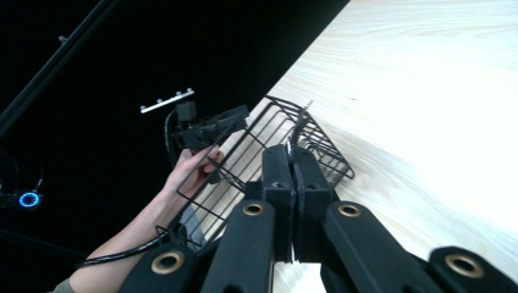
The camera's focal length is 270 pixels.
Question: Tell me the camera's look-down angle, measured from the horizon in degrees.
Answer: 36

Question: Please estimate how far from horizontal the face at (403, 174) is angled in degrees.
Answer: 0

